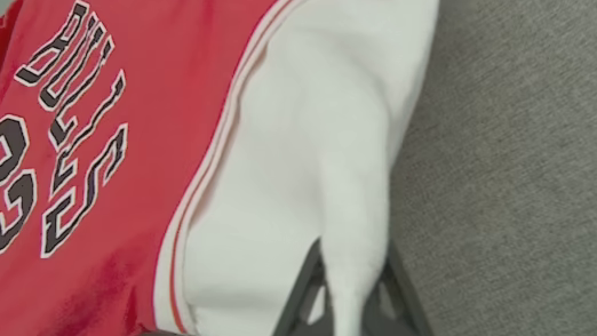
* **camera depth of the point at (100, 174) (m):** 0.248
* **camera range to the point at (87, 318) (m):** 0.217
* **distance the point at (445, 162) to the point at (100, 174) (m):** 0.150
